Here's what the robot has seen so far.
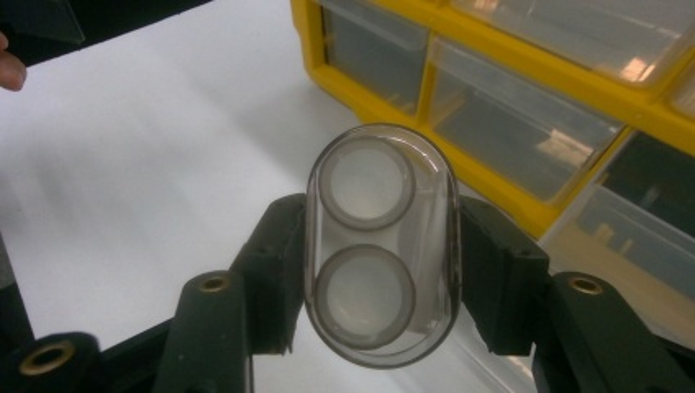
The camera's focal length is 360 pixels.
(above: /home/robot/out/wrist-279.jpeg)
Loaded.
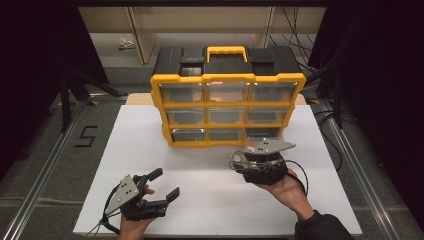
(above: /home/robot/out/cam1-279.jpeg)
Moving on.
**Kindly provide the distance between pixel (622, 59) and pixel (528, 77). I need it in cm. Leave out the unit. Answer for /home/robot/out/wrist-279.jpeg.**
4.1

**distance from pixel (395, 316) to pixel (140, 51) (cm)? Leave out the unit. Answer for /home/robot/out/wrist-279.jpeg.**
45.2

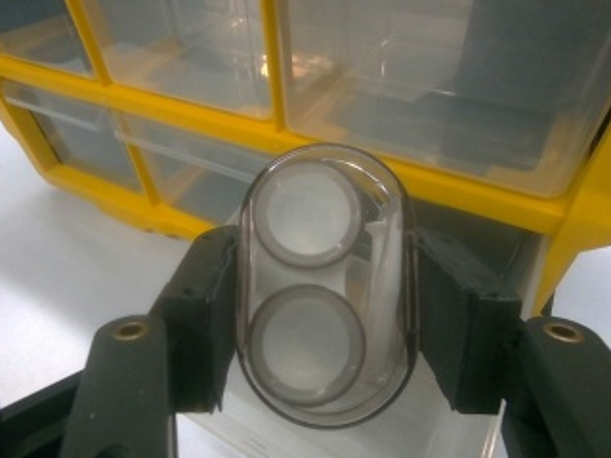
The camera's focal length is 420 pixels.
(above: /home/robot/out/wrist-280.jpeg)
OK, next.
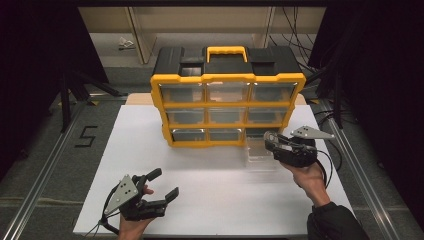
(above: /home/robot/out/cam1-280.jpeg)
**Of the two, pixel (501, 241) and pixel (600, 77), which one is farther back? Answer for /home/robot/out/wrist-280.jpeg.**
pixel (501, 241)

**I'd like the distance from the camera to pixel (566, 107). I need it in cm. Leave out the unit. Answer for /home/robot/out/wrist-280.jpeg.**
13.0

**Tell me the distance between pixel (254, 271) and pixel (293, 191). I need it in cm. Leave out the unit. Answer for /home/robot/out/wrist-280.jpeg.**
1.8

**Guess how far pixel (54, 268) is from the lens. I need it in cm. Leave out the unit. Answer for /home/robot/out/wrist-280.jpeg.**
30.0

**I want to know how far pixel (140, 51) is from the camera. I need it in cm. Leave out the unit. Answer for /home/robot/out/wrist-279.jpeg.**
40.3

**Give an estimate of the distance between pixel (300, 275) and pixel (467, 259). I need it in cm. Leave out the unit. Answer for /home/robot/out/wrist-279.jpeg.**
3.9

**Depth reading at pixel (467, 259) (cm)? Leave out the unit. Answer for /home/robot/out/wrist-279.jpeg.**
8.3

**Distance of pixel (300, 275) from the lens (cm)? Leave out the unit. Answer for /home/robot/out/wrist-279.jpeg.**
8.4

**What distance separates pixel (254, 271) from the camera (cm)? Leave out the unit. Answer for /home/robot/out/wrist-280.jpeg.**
8.2

